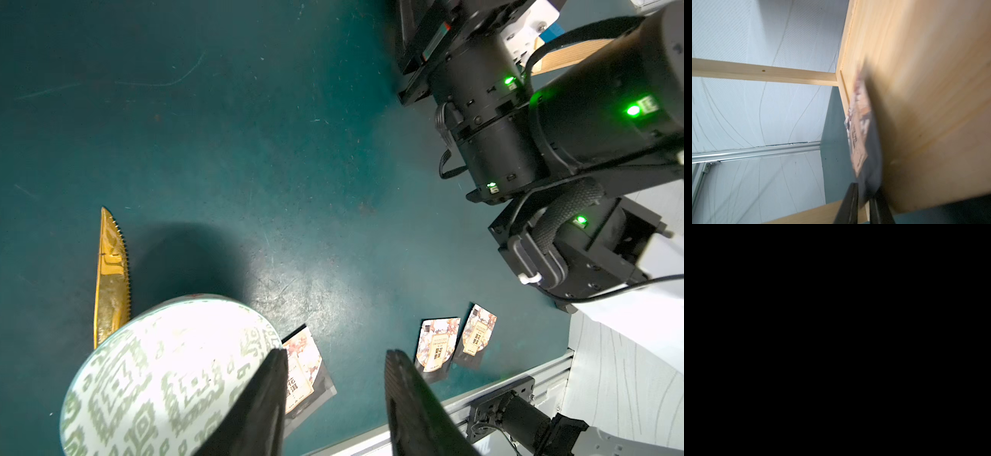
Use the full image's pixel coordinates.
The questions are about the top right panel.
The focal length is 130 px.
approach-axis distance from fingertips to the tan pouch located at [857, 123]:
36mm
